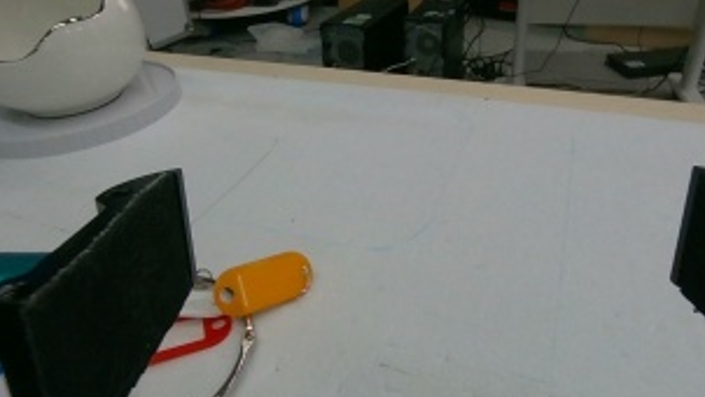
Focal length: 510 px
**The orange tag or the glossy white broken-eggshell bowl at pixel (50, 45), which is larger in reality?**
The glossy white broken-eggshell bowl.

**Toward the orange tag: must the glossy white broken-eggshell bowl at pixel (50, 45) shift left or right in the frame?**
Right.

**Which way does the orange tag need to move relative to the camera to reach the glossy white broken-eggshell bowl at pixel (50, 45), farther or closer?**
Farther.

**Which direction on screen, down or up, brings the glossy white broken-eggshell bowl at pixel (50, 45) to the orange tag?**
Down.

